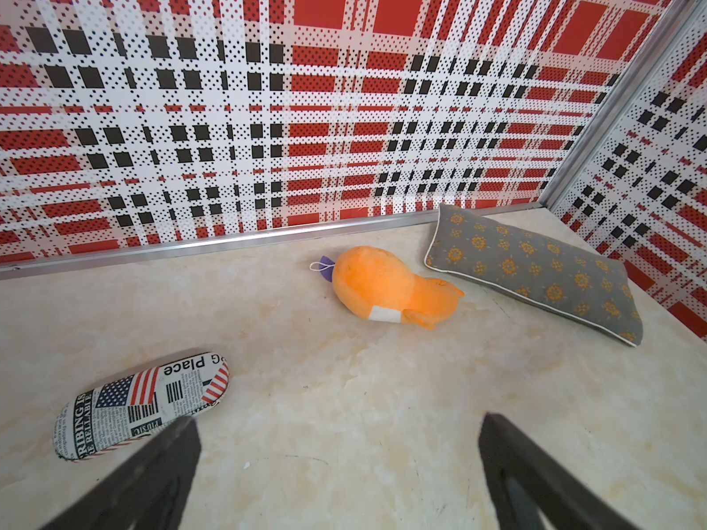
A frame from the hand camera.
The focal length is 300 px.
The spot at pixel [653, 104] — depth? Answer: Approx. 64.2 cm.
What's the spatial distance between the spot at pixel [248, 491] and the spot at pixel [172, 237]? Answer: Approx. 41.3 cm.
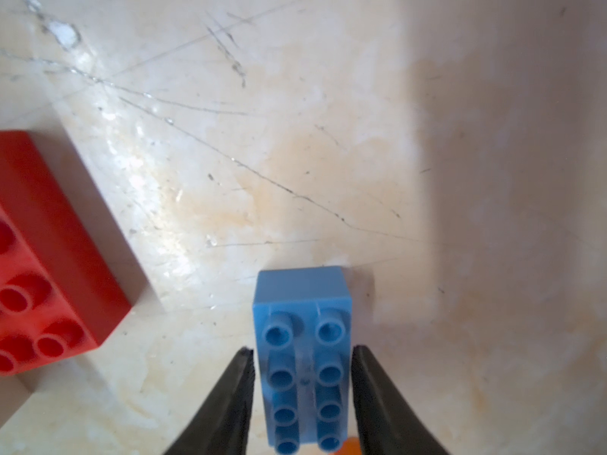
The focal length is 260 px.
The spot at pixel [299, 269] — depth? Answer: Approx. 9.7 cm.
What's the spatial distance between the spot at pixel [587, 384] and the spot at pixel [472, 354]? Answer: Approx. 7.1 cm.
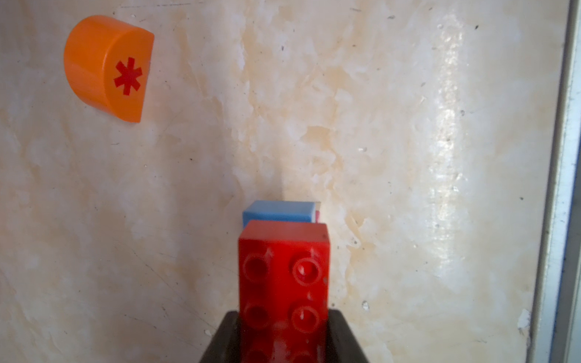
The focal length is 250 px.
The spot at pixel [335, 53] — depth? Answer: Approx. 16.2 cm.
What's the spatial distance between the spot at pixel [21, 188] and the spot at pixel [498, 239]? Answer: Approx. 40.2 cm.
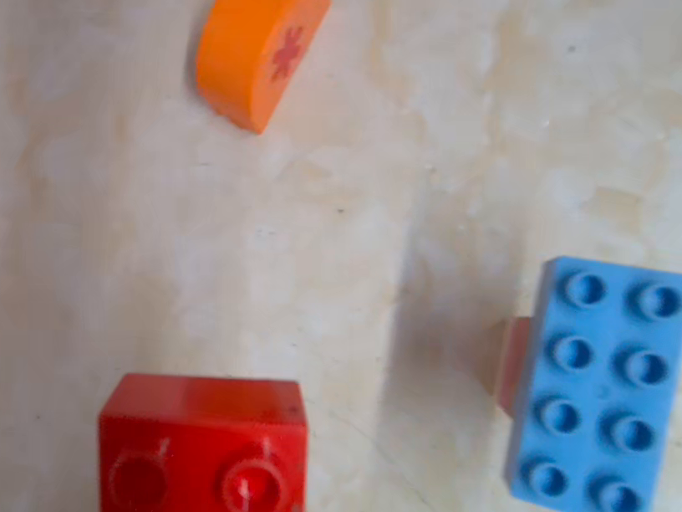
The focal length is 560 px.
The spot at pixel [393, 83] — depth? Answer: Approx. 26.0 cm.
What's the spatial distance between the spot at pixel [393, 83] and the spot at pixel [167, 382]? Answer: Approx. 20.1 cm.
